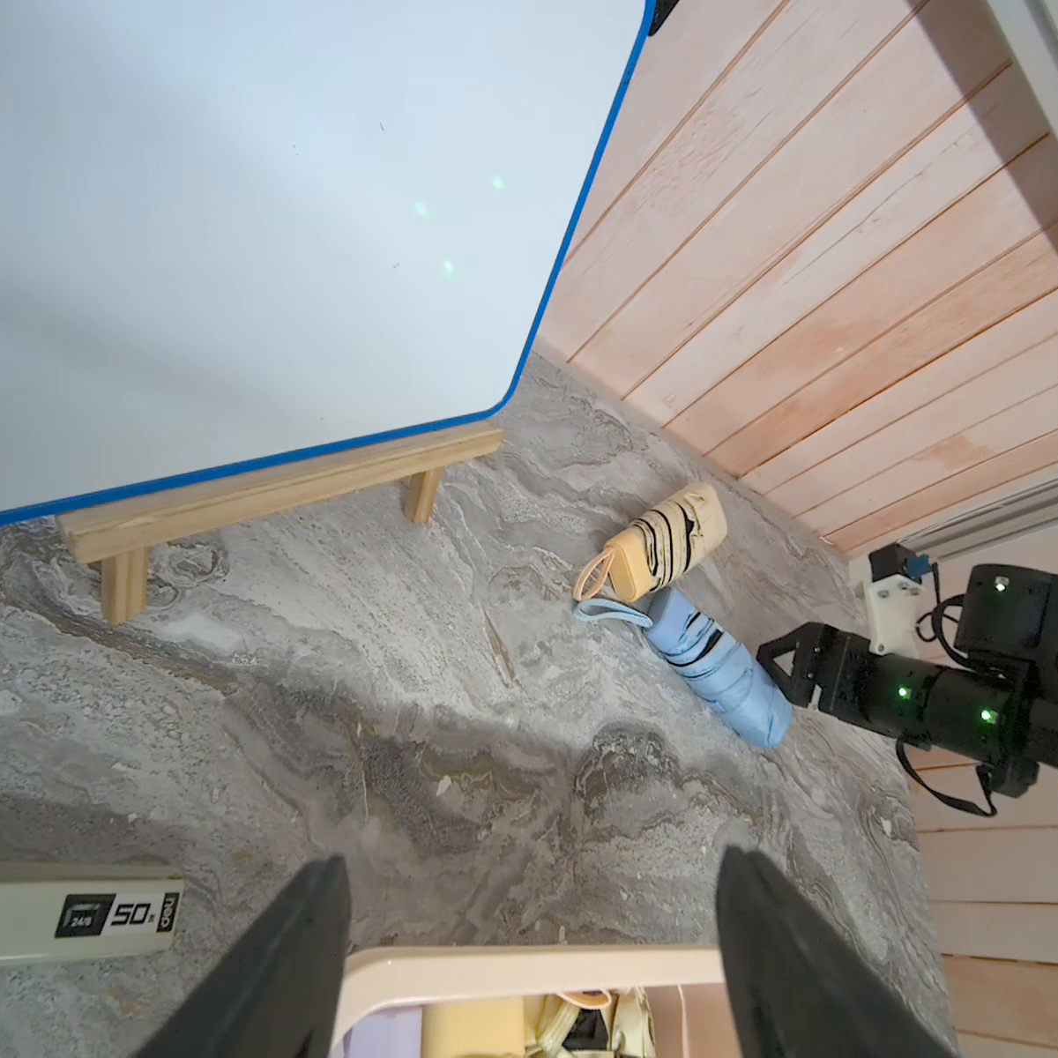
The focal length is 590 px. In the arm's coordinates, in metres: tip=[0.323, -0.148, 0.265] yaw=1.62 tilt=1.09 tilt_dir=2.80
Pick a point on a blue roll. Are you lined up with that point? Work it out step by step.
Blue roll: at (711, 667)
Going straight down, the gripper lands at: (210, 881)
Error right in the picture ≈ 0.335 m
Error up in the picture ≈ 0.143 m
Picture right, in the arm's axes = (cos(yaw), sin(yaw)) = (cos(1.62), sin(1.62)) = (-0.049, 0.999)
Picture up, in the arm's axes = (-sin(yaw), cos(yaw)) = (-0.999, -0.049)
Move = error right · picture right + error up · picture up = 0.335 · (-0.049, 0.999) + 0.143 · (-0.999, -0.049) = (-0.159, 0.328) m
Goal = tip + move = (0.323, -0.148) + (-0.159, 0.328) = (0.164, 0.180) m
Distance to move = √((-0.159)² + 0.328²) = 0.365 m
Lined up (within 0.02 m)? 0.365 ≥ 0.02, so no
